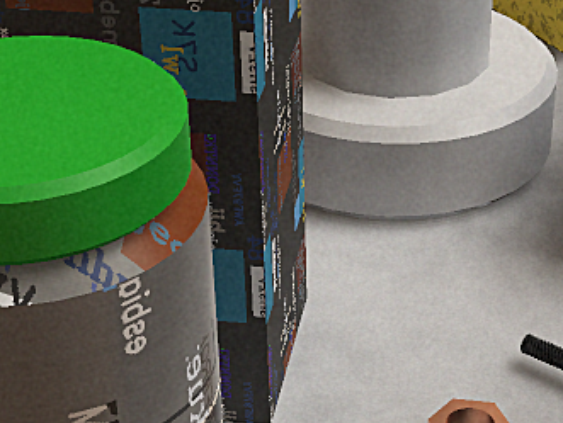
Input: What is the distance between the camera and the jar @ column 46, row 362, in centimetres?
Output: Somewhere near 24.8 centimeters.
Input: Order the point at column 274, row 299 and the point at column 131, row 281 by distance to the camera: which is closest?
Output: It looks like the point at column 131, row 281 is nearer.
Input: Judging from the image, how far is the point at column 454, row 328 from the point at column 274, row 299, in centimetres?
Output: Around 7.0 centimeters.
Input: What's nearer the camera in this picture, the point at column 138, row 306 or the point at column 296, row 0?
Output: I'd say the point at column 138, row 306.
